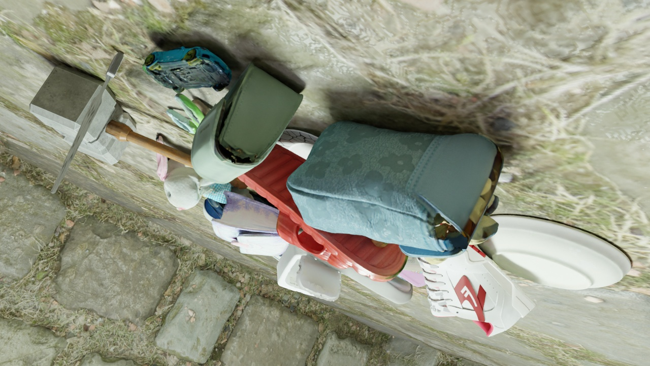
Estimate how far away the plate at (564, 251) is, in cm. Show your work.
Edges: (493, 235), (626, 274)
True span across the line of sight ≈ 17.2 cm
Apparent span = √((626 − 493)² + (274 − 235)²) = 139 px
Focal length ≈ 470 px
Depth = focal length × true span / apparent span = 470 × 17.2 / 139 = 58.2 cm
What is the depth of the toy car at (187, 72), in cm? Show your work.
Edges: (144, 71), (229, 68)
True span across the line of sight ≈ 8.7 cm
Apparent span = √((229 − 144)² + (71 − 68)²) = 85 px
Depth = focal length × true span / apparent span = 470 × 8.7 / 85 = 48.1 cm
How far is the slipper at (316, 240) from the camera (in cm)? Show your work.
Edges: (260, 163), (387, 281)
True span across the line of sight ≈ 20.2 cm
Apparent span = √((387 − 260)² + (281 − 163)²) = 173 px
Depth = focal length × true span / apparent span = 470 × 20.2 / 173 = 54.9 cm
